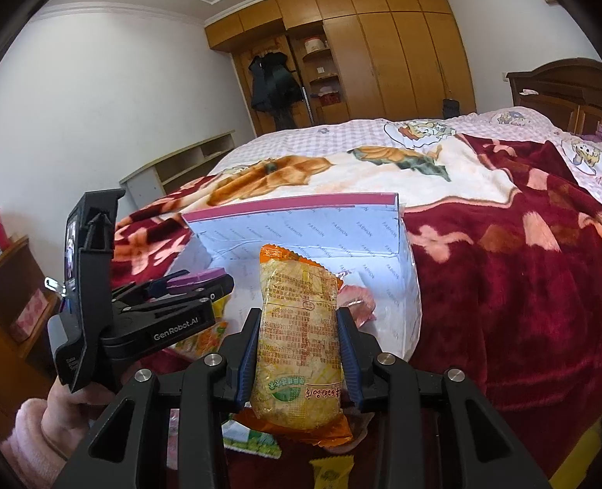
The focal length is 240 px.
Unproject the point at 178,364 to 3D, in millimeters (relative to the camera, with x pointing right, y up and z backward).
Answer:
(-146, -141, -229)

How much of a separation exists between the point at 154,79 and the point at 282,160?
1959 mm

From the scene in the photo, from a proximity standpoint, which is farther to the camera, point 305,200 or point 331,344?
point 305,200

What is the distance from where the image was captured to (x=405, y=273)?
0.697ft

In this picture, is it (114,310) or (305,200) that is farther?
(305,200)

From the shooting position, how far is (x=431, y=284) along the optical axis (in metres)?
0.204

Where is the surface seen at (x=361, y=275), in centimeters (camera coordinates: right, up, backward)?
(6.5, -3.4, -25.2)

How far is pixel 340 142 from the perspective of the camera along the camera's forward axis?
81.4 cm

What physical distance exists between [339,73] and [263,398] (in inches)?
116.77

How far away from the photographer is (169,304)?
0.148m

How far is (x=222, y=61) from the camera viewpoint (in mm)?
2494

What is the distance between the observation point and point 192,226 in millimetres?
312

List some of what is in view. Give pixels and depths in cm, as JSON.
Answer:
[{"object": "yellow-orange snack packet", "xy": [299, 341], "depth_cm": 9.6}]

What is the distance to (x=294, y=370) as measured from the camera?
88mm

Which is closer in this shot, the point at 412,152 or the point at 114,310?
the point at 114,310

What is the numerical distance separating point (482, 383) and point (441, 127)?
36.39 inches

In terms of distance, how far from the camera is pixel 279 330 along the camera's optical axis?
0.097 m

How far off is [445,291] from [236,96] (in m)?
3.562
